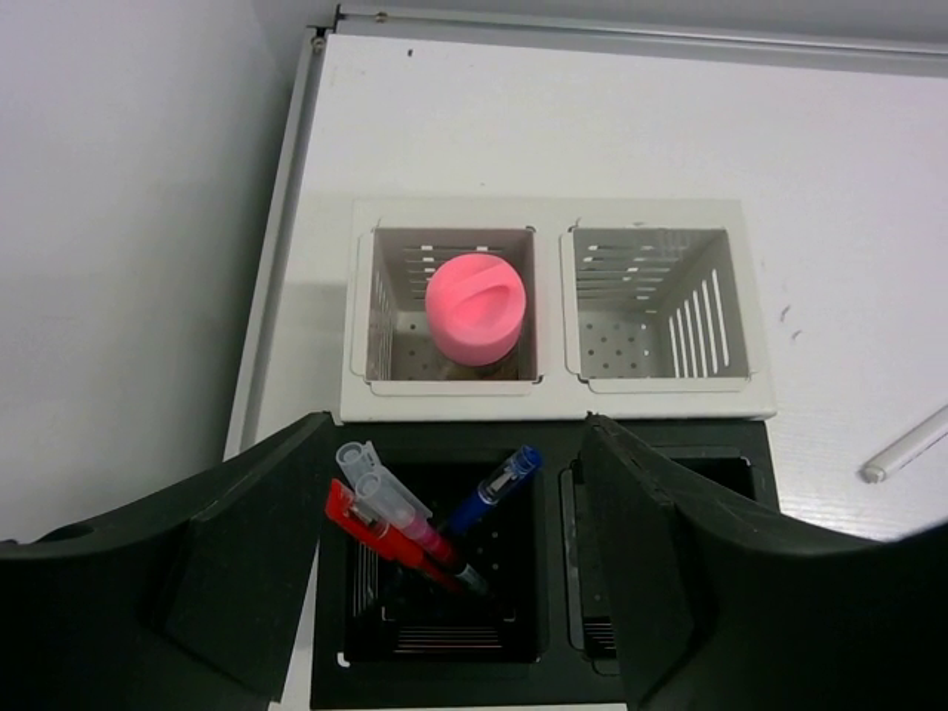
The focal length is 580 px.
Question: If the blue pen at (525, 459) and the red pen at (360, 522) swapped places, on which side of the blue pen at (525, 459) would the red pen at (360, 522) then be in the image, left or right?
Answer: right

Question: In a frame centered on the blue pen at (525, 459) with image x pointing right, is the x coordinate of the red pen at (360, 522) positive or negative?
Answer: negative

